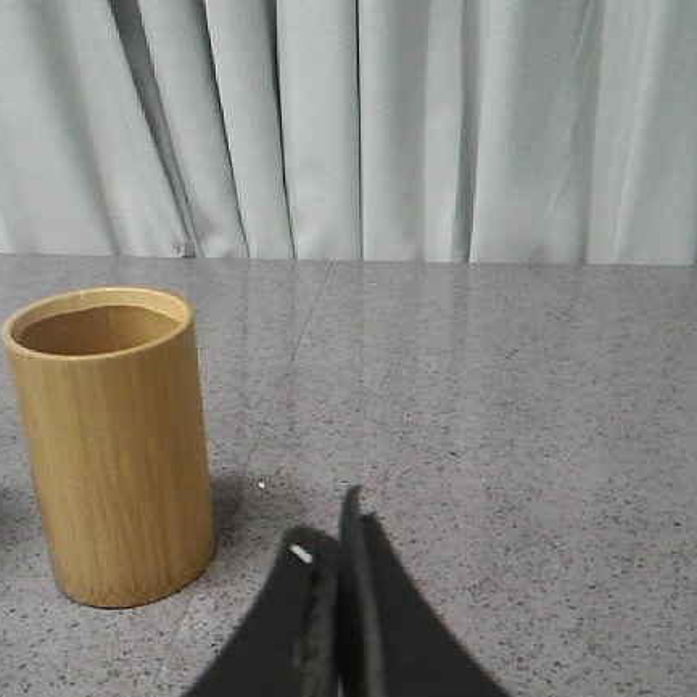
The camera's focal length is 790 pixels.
[request] Set the gripper width for the cup at (x=105, y=371): how wide is it?
[reply] The span of the cup at (x=105, y=371) from edge to edge is 0.076 metres.
[request] At what distance from the camera does the cup at (x=105, y=371) appear?
[reply] In camera coordinates, the cup at (x=105, y=371) has a depth of 0.318 metres.
[request] Check the length of the cup at (x=105, y=371).
[reply] A ruler laid along the cup at (x=105, y=371) would read about 0.151 metres.
